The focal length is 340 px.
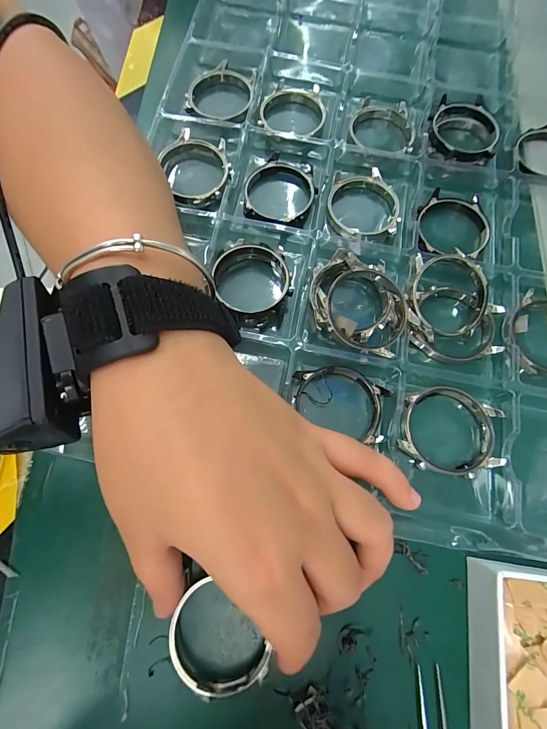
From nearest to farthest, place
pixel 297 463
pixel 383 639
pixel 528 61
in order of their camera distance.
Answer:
pixel 297 463, pixel 383 639, pixel 528 61

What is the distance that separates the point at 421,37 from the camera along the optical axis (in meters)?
0.276

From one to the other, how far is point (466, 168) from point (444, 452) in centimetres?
19.2

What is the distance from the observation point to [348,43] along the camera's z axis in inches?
10.65

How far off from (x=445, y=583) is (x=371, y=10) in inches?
15.89

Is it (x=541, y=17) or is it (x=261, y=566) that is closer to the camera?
(x=261, y=566)

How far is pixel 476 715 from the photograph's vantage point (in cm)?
13.8

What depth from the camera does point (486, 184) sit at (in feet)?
0.764

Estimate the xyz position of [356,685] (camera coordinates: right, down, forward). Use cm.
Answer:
(3.8, 14.6, 15.2)

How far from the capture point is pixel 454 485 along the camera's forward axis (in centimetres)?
17.8

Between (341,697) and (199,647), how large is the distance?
6.8cm

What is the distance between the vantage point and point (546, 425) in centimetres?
18.6

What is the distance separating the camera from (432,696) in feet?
0.482

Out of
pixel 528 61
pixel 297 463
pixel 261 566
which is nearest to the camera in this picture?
pixel 261 566

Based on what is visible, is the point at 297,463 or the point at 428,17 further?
the point at 428,17

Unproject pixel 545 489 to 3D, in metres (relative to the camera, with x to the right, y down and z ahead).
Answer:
(0.143, 0.066, 0.177)

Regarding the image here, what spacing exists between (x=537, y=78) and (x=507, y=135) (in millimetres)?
83

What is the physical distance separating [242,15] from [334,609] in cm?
41.9

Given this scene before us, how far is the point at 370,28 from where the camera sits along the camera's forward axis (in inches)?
10.97

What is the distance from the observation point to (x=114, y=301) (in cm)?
11.4

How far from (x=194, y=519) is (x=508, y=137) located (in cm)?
30.3

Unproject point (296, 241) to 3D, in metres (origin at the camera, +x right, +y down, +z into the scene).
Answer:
(0.015, -0.079, 0.220)

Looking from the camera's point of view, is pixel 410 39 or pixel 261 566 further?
pixel 410 39
